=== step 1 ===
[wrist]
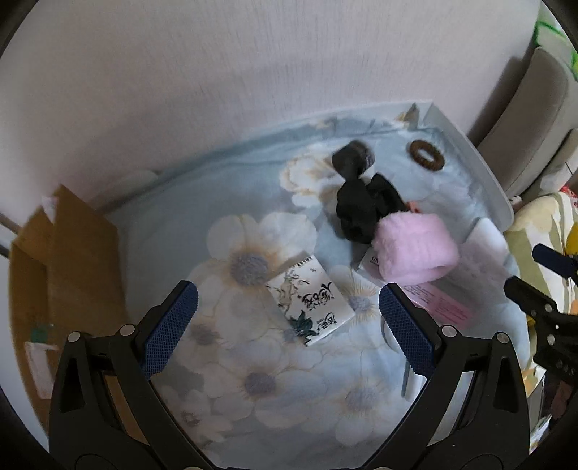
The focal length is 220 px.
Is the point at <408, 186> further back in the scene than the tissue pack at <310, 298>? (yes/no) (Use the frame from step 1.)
Yes.

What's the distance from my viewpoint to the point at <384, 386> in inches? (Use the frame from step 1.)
5.7in.

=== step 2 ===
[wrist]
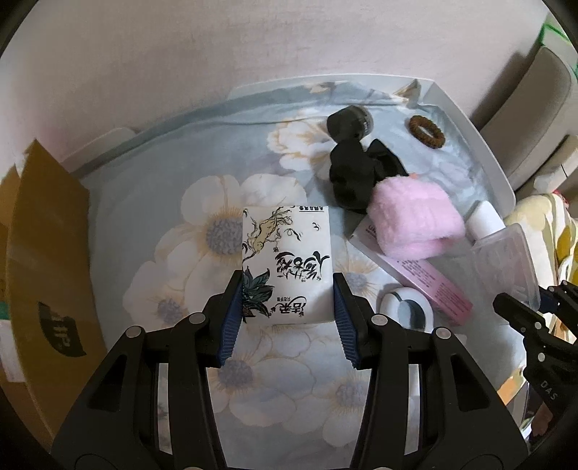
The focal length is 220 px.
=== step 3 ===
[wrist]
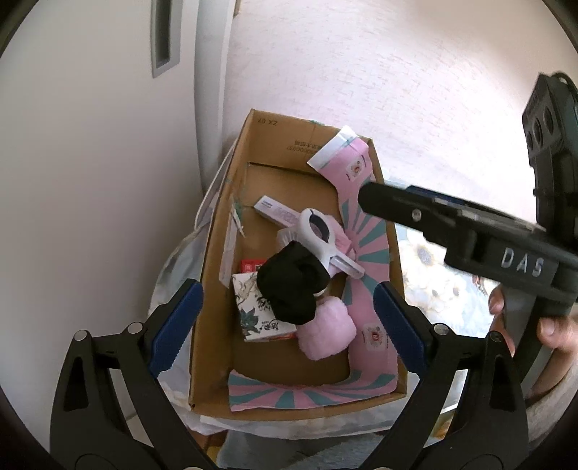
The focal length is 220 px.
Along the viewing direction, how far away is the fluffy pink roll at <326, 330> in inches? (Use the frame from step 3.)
7.9in.

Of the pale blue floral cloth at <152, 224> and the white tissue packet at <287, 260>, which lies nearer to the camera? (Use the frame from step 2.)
The white tissue packet.

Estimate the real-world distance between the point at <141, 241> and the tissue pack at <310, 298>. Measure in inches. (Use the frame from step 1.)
7.5in.

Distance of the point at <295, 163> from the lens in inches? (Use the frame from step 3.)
13.4in.

